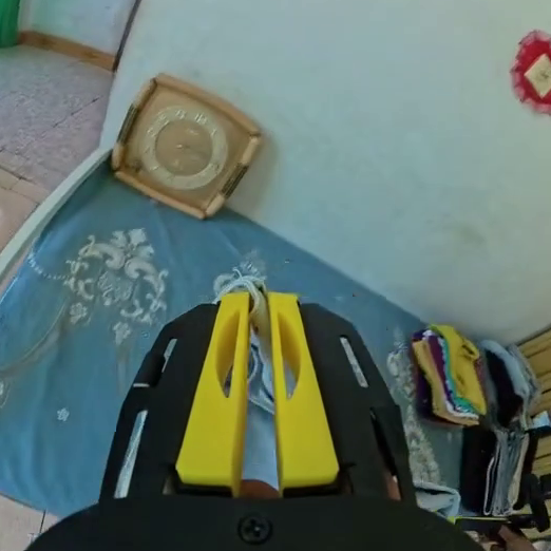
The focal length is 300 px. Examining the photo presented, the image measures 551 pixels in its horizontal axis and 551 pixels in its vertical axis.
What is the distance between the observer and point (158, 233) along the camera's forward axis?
3.199ft

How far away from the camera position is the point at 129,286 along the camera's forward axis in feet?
2.67

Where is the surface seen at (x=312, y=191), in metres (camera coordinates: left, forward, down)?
(-0.150, 1.159, -0.334)

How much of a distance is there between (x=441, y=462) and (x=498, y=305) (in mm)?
991

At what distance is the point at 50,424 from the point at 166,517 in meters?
0.73

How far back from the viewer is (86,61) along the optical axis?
7.973ft

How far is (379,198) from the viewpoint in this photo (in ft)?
3.78

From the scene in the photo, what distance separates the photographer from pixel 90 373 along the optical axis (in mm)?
623

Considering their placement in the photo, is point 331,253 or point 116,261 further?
point 331,253

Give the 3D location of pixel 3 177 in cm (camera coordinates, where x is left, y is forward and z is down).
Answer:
(167.4, 132.0, -66.7)

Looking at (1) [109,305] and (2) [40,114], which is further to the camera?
(2) [40,114]

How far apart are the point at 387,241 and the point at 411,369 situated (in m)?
0.67

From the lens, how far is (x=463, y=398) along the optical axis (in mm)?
1148

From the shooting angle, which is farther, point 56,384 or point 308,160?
point 308,160

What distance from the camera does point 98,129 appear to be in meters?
1.94

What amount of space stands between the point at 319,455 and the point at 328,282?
132.2 centimetres

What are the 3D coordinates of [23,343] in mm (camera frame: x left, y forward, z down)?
(616, 551, 154)

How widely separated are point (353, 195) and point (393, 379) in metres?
0.84

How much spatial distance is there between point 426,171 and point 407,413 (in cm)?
105.0

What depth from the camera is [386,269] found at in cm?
142.9

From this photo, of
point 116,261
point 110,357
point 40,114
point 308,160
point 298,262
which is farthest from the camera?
point 40,114

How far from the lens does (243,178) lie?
1.14 metres

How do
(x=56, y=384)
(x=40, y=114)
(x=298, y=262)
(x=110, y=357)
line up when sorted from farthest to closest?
(x=40, y=114) → (x=298, y=262) → (x=110, y=357) → (x=56, y=384)
